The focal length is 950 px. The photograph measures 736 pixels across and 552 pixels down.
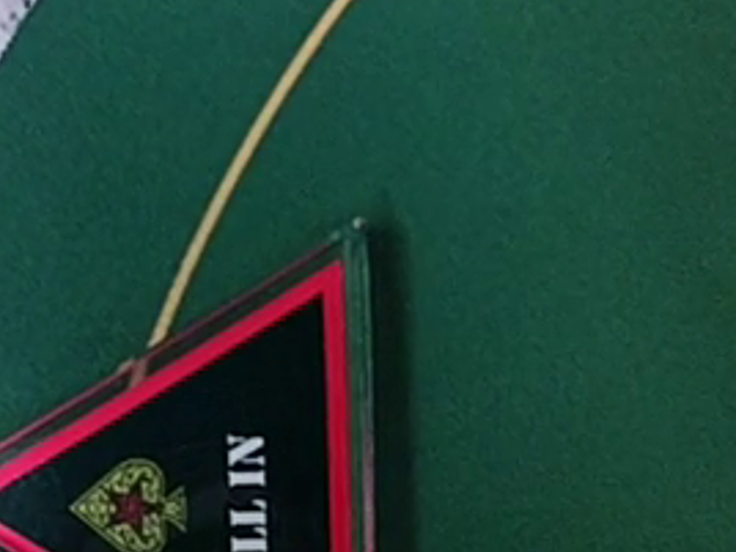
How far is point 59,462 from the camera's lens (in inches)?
4.46

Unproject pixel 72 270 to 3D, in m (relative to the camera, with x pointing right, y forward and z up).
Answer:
(-0.039, 0.120, 0.001)

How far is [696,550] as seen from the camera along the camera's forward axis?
0.397 ft

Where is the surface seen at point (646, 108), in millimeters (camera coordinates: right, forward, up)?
(39, 126, 23)

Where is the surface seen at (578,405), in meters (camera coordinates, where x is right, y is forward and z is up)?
(0.028, 0.122, -0.017)

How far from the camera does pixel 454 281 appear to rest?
12.3cm

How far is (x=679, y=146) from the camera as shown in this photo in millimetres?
126

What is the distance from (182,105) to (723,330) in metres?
0.079

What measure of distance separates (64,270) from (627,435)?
0.077m

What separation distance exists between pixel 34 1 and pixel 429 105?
0.057 metres

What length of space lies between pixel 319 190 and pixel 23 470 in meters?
0.053

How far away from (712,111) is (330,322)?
0.201 feet

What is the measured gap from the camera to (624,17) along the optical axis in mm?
127

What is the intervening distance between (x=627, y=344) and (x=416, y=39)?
0.049 m

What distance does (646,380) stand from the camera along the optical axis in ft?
0.403

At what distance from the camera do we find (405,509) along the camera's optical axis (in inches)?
4.71

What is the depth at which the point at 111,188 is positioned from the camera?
0.121 meters

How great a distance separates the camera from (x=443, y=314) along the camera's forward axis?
122mm
